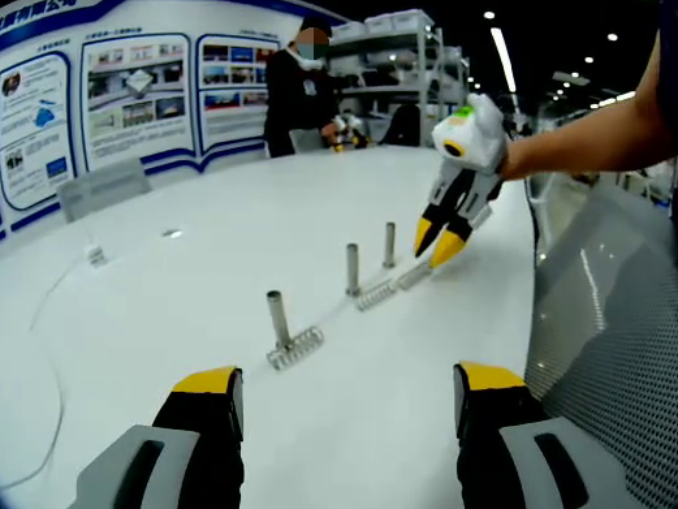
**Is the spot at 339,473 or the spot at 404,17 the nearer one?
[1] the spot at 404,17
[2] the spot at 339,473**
[2] the spot at 339,473

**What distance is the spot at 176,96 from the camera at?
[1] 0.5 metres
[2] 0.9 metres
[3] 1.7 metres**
[3] 1.7 metres

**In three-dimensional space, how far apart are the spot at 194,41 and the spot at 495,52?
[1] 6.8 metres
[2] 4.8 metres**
[2] 4.8 metres

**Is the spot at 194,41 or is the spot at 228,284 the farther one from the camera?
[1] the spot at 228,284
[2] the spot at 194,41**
[2] the spot at 194,41

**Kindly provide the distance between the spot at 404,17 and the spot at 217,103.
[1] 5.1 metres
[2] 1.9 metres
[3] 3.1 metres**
[2] 1.9 metres

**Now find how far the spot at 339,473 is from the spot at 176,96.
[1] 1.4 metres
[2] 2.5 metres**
[2] 2.5 metres

